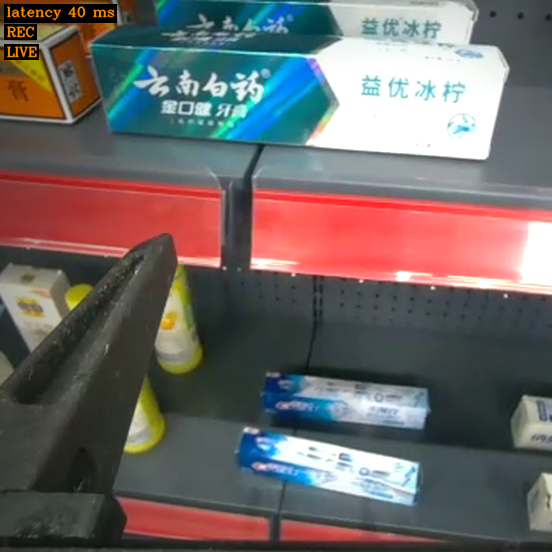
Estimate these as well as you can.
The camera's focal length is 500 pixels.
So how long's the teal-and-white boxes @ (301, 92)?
21.3 cm
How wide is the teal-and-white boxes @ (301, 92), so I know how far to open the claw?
5.8 cm
